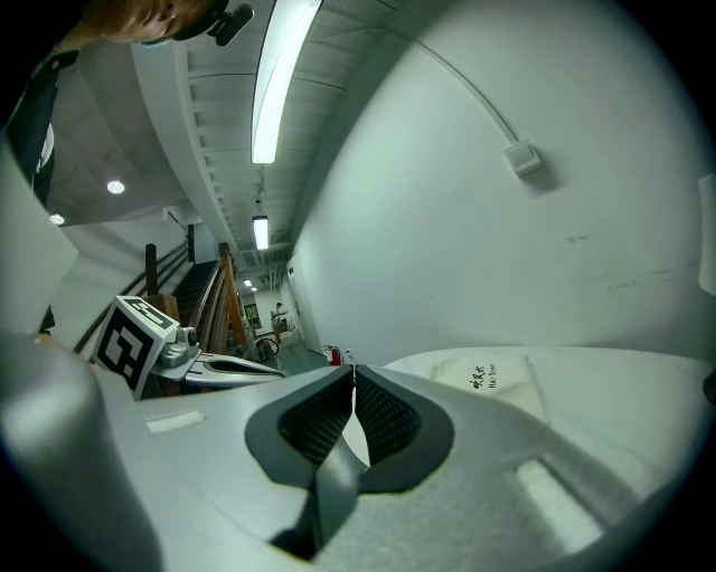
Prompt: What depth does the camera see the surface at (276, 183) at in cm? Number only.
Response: 188

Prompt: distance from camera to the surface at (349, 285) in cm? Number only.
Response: 147

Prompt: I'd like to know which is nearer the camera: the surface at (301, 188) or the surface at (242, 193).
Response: surface at (242, 193)

